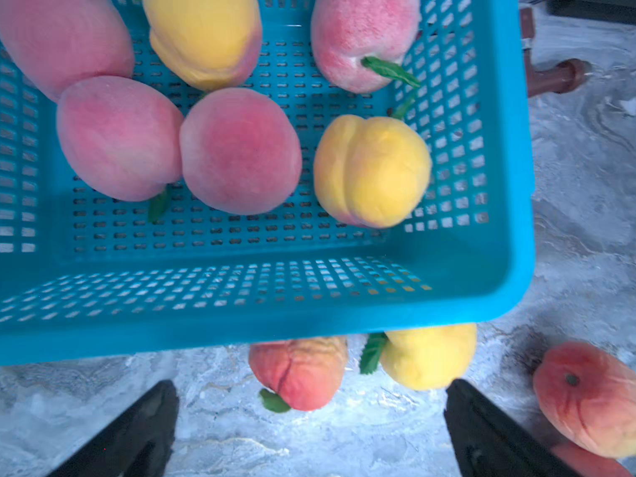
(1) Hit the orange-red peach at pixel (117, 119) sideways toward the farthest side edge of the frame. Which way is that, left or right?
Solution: right
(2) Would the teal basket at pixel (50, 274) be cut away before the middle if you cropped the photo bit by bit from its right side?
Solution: no
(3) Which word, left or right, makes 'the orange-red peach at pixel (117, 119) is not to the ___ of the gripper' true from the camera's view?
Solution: right
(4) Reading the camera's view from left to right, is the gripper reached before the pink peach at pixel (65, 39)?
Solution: no
